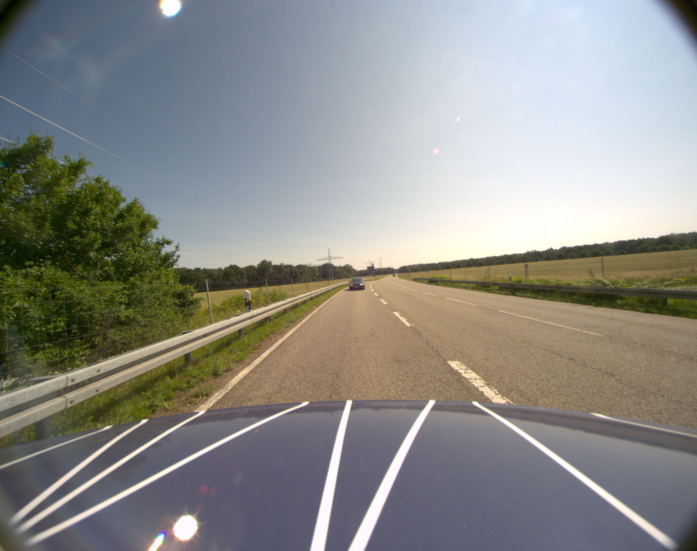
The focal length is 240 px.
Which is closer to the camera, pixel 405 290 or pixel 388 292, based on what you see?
pixel 388 292

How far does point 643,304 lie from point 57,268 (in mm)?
18733

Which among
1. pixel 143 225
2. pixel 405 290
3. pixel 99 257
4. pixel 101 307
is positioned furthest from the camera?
pixel 405 290

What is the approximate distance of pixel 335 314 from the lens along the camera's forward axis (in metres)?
10.7

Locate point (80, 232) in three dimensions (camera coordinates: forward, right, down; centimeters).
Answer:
(643, -708, -120)

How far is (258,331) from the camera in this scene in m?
7.28

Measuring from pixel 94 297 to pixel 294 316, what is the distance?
19.1 feet

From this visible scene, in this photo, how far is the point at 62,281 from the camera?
5.51 metres

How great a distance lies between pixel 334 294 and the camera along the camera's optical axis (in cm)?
2213

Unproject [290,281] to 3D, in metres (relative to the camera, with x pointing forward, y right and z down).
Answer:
(16.68, -4.05, 0.21)

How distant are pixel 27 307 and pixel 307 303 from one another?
33.4 ft

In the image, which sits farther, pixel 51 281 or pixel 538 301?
pixel 538 301

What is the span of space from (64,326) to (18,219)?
253 cm

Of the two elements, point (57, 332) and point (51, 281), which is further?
point (51, 281)

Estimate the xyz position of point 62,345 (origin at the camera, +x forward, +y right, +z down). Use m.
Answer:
(5.32, -6.24, 1.45)

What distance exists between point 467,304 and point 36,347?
1491 centimetres

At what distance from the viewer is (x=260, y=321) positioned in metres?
6.77

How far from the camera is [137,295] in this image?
6.80 metres

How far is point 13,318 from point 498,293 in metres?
20.9

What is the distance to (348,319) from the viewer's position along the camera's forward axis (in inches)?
373

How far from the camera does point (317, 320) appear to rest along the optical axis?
941 centimetres

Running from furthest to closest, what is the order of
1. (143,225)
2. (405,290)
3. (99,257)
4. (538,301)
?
(405,290)
(538,301)
(143,225)
(99,257)

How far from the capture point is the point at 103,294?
18.6ft
